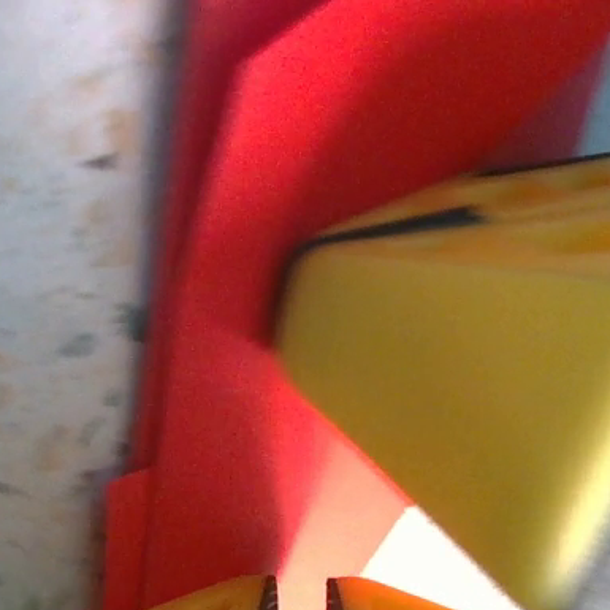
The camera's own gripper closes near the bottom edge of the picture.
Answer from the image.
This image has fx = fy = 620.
- What is the up/down distance the TCP must travel in the tool frame to align with the red sheet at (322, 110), in inches? Answer in a sentence.
- Seen from the wrist camera, the red sheet sits off the gripper axis vertically, at 2.7 inches up.
- Looking down the gripper's axis, how far ahead of the tips is the red sheet, in inches? Answer in a sentence.
- The red sheet lies ahead of the gripper tips, along the gripper axis, by 0.2 inches.
